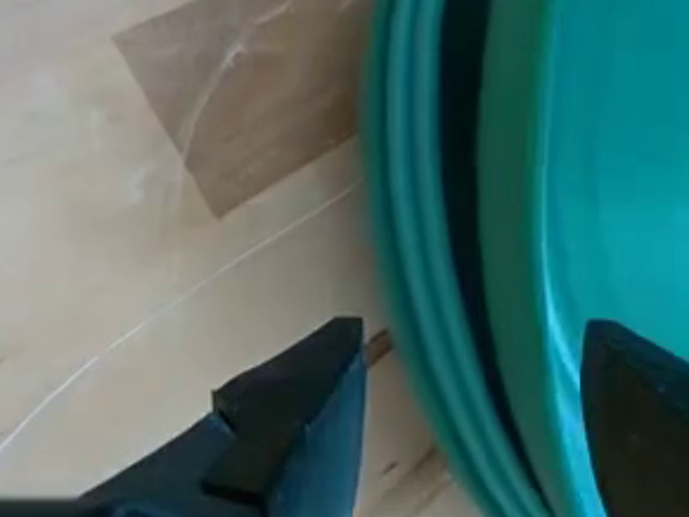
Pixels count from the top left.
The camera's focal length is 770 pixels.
How much distance separates the camera from point (240,219)?
Estimated at 0.17 m.
So how far away from us is point (204,484) in this picture?
Approximately 0.06 m.
What's the z-distance of point (117,326) from the camera?
Its depth is about 0.16 m.
Guess how far point (242,252) is from the lens.
Point (242,252) sits about 0.17 m away.
So how far away from us is point (597,385) in this picture?
It's roughly 0.09 m from the lens.
